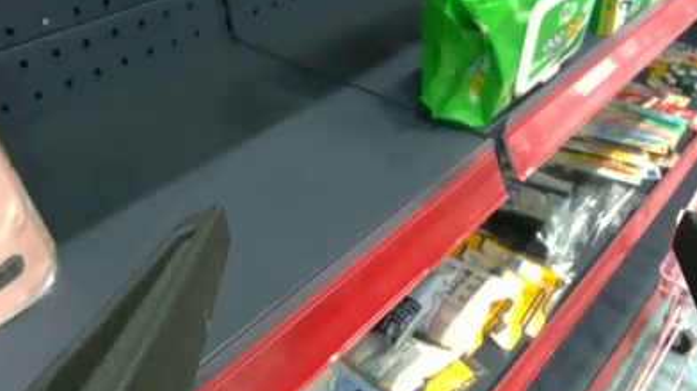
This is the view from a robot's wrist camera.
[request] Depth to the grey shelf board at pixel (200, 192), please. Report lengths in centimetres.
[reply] 40.2 cm
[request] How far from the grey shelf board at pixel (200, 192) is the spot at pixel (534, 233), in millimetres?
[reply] 613 mm
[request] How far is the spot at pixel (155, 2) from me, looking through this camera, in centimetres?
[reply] 55.9 cm
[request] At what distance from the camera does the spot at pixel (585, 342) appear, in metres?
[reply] 1.219 m
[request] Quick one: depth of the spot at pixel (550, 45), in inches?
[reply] 16.9 in
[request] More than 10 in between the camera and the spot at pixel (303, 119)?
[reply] yes
